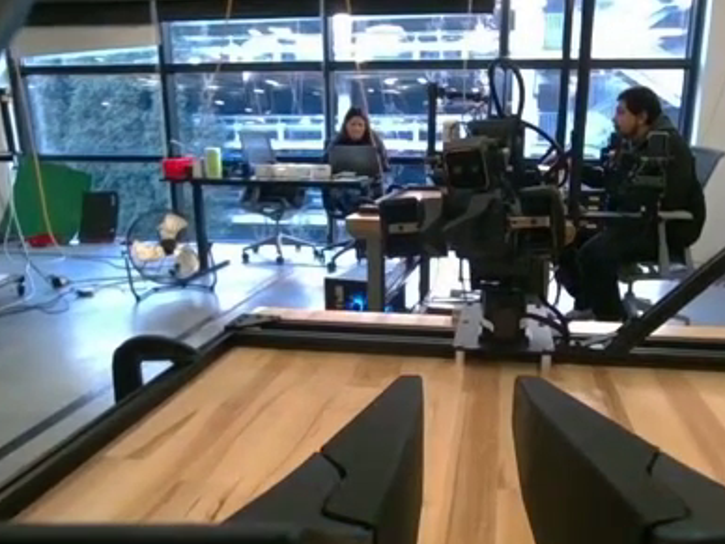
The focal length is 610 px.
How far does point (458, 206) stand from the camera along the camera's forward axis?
0.591m

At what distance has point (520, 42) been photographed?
3990 mm

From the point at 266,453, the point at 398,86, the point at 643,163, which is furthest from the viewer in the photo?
the point at 398,86

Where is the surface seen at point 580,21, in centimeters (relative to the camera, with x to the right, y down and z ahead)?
(136.6, -156.8, 374.4)

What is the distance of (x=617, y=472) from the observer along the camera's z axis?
66mm

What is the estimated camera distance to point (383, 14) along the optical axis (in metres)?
4.217

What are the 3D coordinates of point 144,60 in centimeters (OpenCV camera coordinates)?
(-158.1, -154.1, 465.3)

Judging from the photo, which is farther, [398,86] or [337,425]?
[398,86]

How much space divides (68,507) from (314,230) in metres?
3.981

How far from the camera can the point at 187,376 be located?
0.728 metres

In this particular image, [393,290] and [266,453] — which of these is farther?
[393,290]

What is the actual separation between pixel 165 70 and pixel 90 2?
722 millimetres

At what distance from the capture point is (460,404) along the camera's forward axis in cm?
64.2

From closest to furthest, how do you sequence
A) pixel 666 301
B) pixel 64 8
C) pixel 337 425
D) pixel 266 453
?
pixel 266 453
pixel 337 425
pixel 666 301
pixel 64 8

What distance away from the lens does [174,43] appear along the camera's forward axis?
4589mm

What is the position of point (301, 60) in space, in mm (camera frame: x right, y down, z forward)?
(-417, -1483, 4388)

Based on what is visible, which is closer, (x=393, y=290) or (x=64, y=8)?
(x=393, y=290)

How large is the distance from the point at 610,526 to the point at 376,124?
14.369ft

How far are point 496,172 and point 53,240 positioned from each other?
484.3cm

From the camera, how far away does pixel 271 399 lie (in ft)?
2.216

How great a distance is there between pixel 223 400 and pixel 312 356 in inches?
6.39

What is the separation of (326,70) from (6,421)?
2.968 metres

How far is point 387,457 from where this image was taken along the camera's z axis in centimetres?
7.2
